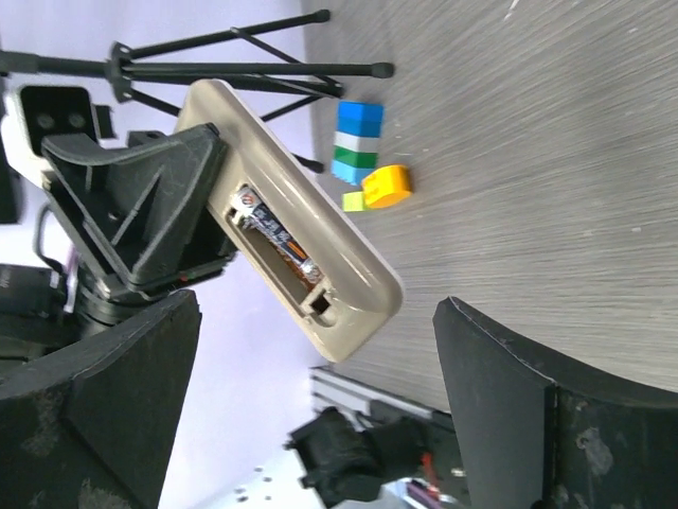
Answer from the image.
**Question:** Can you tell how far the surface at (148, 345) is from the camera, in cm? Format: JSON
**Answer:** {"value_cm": 11}

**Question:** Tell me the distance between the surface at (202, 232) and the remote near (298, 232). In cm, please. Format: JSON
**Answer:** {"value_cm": 9}

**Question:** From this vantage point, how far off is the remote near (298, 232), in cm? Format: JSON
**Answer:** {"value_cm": 17}

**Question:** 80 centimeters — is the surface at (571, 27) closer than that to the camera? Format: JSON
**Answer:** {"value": true}

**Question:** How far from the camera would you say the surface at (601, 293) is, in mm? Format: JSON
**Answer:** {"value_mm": 336}

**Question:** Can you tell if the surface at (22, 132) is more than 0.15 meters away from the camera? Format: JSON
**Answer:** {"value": true}

